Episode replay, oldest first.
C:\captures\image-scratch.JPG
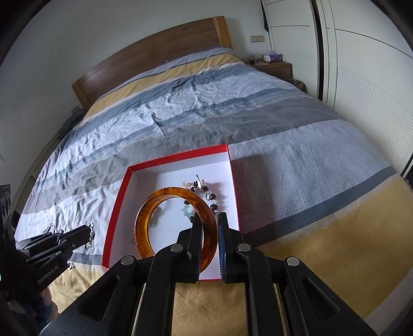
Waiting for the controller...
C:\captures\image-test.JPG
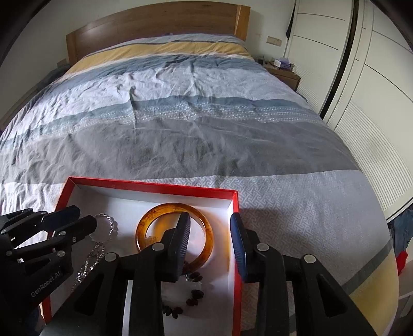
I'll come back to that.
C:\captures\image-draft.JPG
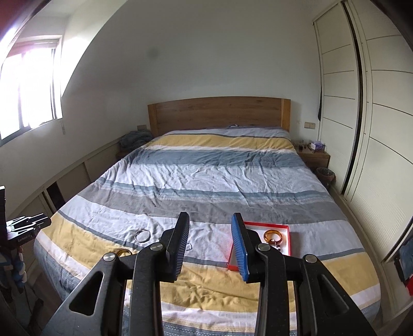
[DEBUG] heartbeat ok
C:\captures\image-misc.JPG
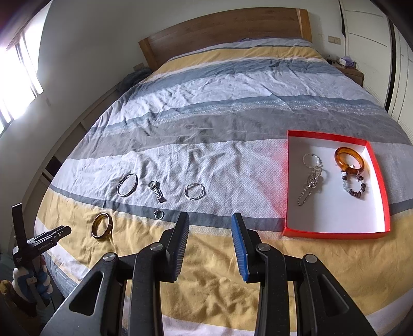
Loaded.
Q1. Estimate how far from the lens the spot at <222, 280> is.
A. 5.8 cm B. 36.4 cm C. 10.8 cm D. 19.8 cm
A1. D

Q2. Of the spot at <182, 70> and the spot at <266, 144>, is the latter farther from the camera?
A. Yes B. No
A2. B

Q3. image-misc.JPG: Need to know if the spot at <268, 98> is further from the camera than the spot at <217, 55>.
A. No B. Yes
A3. A

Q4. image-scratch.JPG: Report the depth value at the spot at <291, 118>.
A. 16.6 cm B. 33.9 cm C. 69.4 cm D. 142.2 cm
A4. B

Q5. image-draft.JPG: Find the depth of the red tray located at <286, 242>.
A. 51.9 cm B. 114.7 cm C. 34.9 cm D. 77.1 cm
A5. A

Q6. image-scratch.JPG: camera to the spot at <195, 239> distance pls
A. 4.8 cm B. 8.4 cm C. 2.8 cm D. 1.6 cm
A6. B

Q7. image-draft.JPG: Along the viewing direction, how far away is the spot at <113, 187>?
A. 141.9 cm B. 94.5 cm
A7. B

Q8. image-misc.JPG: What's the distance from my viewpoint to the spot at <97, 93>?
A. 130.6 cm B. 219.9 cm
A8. A

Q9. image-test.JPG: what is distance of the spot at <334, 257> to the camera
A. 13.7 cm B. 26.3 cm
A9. A

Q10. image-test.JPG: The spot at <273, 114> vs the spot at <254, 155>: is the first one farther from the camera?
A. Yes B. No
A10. A

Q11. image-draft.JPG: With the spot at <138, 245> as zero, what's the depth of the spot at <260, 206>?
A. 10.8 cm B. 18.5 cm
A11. B

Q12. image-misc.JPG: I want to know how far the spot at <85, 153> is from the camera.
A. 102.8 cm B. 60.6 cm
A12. B

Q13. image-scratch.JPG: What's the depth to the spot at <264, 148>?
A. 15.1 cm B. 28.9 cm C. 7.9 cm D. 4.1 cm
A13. B

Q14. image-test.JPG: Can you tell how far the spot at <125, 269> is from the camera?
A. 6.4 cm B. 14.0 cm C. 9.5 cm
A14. A

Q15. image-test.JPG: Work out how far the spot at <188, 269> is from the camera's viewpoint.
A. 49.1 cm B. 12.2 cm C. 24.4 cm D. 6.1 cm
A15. B

